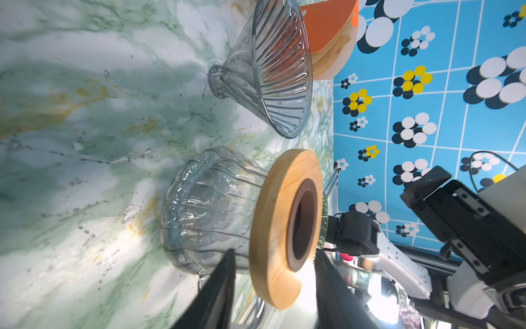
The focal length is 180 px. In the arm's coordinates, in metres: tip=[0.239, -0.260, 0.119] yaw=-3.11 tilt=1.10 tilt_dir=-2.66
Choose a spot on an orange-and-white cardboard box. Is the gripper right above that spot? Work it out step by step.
Orange-and-white cardboard box: pixel (331, 17)
Going straight down, the gripper lands at: (268, 257)
Error right in the picture ≈ 0.181 m
Error up in the picture ≈ 0.206 m
Picture right, in the arm's axes = (cos(yaw), sin(yaw)) = (cos(-3.11), sin(-3.11)) = (-1.000, -0.032)
Picture up, in the arm's axes = (-sin(yaw), cos(yaw)) = (0.032, -1.000)
Move = error right · picture right + error up · picture up = 0.181 · (-1.000, -0.032) + 0.206 · (0.032, -1.000) = (-0.174, -0.212) m
Goal = tip + move = (0.239, -0.260) + (-0.174, -0.212) = (0.065, -0.472) m
Distance to move = √((-0.174)² + (-0.212)²) = 0.274 m
Lined up (within 0.02 m)? 0.274 ≥ 0.02, so no
